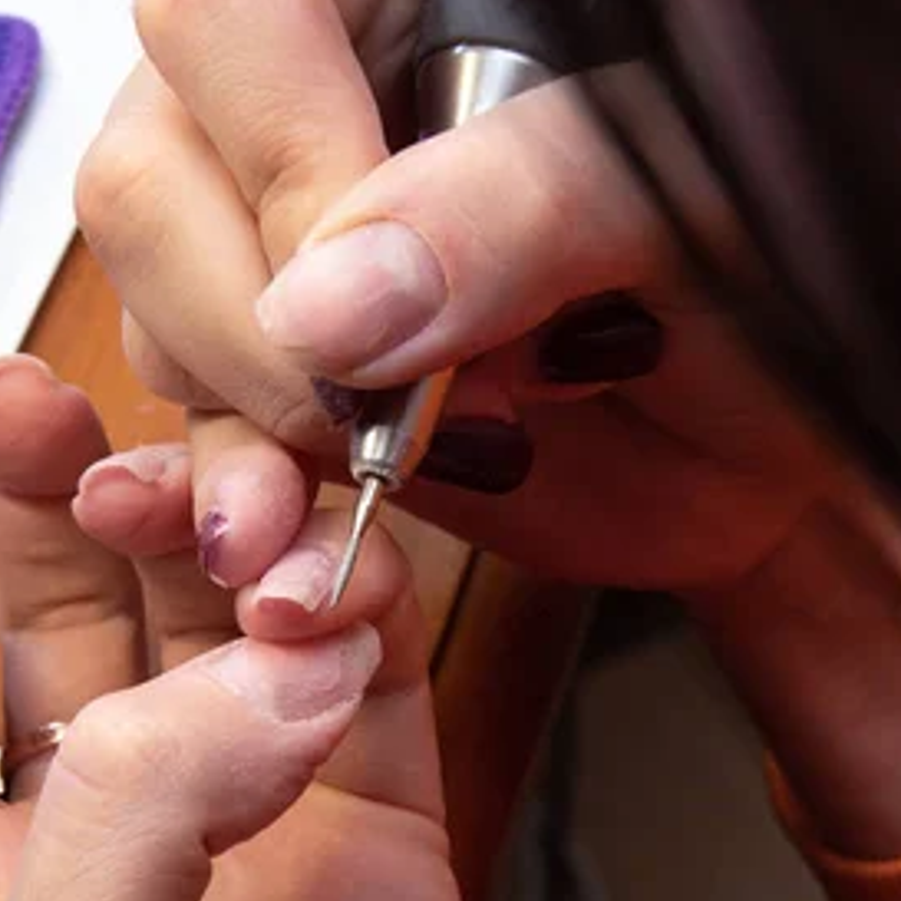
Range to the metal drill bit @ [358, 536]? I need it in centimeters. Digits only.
27.1

